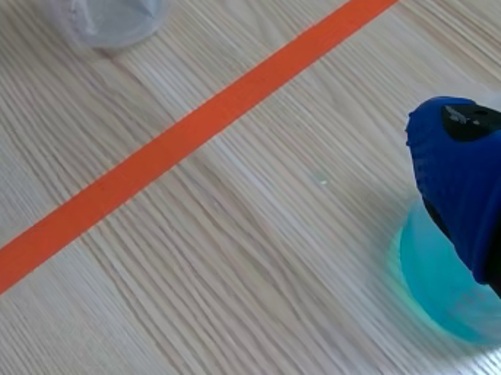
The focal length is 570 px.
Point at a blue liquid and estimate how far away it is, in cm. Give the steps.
Position in the image: (465, 307)
Endpoints: (402, 231), (495, 345)
Apparent span = √((495 − 402)² + (345 − 231)²) = 147 px
Real span ≈ 6.4 cm
Depth = focal length × real span ÷ apparent span = 570 × 6.4 ÷ 147 = 24.8 cm
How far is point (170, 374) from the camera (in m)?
0.264
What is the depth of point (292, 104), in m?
0.335
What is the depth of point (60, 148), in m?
0.319
